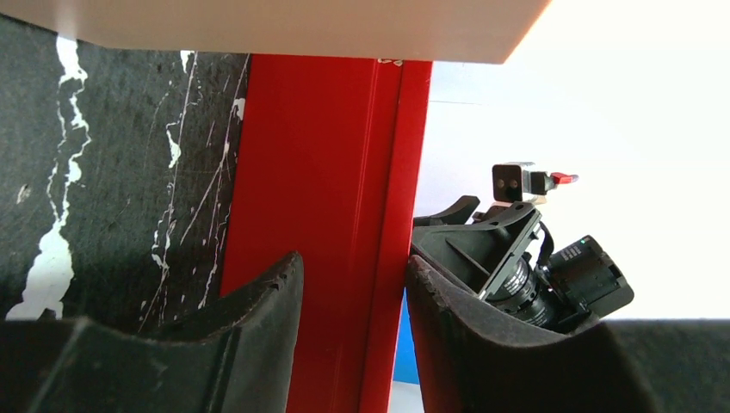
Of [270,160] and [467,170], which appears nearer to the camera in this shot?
[270,160]

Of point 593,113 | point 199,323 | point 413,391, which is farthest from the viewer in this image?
point 593,113

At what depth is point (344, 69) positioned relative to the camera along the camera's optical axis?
15.0 cm

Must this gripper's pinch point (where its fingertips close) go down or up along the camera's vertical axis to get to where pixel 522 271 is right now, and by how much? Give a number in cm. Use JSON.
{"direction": "down", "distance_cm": 4.1}

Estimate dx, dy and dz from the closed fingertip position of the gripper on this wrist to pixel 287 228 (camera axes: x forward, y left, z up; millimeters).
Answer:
(4, 27, 10)

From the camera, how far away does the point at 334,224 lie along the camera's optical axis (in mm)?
149

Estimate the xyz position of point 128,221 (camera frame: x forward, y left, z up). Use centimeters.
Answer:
(10.4, 6.5, -0.3)

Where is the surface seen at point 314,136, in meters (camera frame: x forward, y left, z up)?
(0.152, 0.018, 0.030)

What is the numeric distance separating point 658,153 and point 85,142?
987 mm

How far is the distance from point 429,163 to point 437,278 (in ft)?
2.574

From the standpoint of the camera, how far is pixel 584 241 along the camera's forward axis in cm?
36.7

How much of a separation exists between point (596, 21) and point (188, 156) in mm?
601

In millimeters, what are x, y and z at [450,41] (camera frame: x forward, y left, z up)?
(74, -18, 34)

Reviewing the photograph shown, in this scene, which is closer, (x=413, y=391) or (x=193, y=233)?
(x=193, y=233)

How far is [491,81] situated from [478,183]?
0.221m

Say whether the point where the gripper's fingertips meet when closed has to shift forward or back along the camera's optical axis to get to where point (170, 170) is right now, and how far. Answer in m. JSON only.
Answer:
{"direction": "back", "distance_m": 0.031}

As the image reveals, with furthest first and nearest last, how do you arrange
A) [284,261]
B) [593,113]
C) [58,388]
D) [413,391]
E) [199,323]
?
[593,113]
[413,391]
[284,261]
[199,323]
[58,388]

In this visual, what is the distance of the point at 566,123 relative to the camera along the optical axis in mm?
818

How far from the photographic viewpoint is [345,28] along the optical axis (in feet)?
0.237

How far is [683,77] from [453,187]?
0.435m

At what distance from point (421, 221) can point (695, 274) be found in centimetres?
74.7

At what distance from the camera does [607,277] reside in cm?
35.2

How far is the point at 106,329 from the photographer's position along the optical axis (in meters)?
0.036

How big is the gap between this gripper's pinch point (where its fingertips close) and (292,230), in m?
0.027

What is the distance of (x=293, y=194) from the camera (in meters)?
0.153

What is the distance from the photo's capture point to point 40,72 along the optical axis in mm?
76
